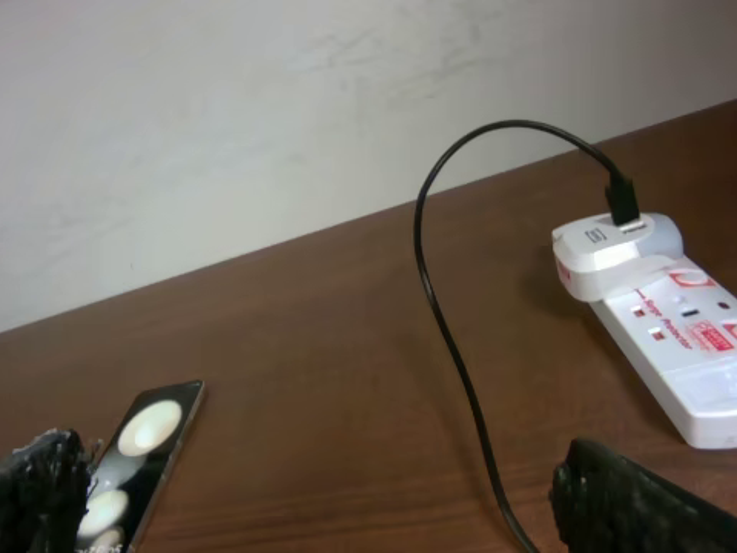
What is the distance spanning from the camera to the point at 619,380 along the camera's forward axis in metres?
0.313

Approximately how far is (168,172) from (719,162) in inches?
22.82

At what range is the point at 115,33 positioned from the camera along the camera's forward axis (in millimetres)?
514

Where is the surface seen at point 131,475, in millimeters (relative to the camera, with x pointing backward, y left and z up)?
(-355, 176, -148)

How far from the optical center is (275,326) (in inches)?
18.99

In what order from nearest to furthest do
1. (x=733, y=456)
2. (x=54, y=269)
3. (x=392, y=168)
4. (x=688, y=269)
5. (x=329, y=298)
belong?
(x=733, y=456) < (x=688, y=269) < (x=329, y=298) < (x=392, y=168) < (x=54, y=269)

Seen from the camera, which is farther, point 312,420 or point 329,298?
point 329,298

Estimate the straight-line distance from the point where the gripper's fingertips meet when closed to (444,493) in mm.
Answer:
211

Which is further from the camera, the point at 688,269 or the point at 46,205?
the point at 46,205

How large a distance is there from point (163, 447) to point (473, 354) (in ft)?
0.803

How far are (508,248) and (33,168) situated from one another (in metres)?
0.566

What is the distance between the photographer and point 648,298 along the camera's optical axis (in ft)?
1.060

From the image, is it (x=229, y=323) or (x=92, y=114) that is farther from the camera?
(x=92, y=114)

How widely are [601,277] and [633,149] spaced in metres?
0.302

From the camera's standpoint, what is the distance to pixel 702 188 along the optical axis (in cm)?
45.7

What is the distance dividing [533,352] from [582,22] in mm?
383

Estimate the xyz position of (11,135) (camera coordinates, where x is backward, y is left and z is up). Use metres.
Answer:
(-0.561, 0.430, 0.169)

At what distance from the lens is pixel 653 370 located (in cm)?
28.4

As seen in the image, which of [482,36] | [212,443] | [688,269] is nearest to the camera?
[688,269]

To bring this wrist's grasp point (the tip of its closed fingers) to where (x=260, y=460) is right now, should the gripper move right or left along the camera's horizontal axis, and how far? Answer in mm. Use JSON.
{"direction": "left", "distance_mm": 67}

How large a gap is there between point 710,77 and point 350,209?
0.419 meters

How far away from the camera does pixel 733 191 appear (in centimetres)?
43.8

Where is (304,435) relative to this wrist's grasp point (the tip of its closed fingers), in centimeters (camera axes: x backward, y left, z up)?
(-25.3, 3.7, -7.7)

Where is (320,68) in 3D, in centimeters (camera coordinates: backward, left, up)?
(-54.6, 5.4, 23.0)

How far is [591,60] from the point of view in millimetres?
554

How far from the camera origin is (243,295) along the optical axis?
21.97 inches

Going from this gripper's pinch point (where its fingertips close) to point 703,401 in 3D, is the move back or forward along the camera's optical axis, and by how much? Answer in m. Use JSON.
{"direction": "forward", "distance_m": 0.164}
